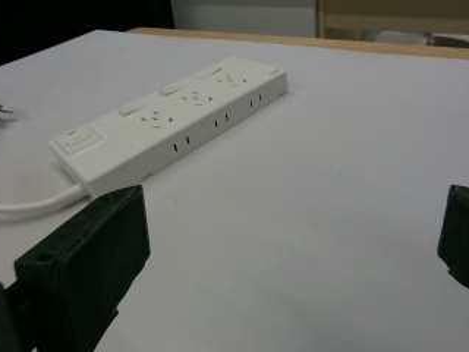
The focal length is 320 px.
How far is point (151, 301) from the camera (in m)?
0.17
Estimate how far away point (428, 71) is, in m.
0.34
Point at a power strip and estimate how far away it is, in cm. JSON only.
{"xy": [122, 148], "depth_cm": 24.2}
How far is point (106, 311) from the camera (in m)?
0.07
